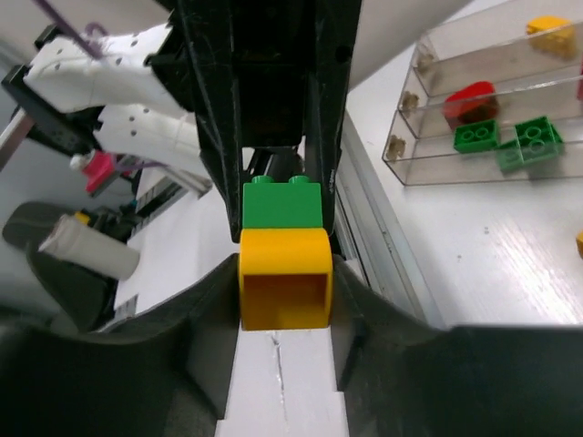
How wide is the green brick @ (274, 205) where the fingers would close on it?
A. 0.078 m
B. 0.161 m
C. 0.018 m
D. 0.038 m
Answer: C
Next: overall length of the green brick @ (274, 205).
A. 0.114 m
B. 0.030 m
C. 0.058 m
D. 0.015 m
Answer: B
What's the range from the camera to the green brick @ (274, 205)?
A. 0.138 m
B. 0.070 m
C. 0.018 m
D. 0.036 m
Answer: A
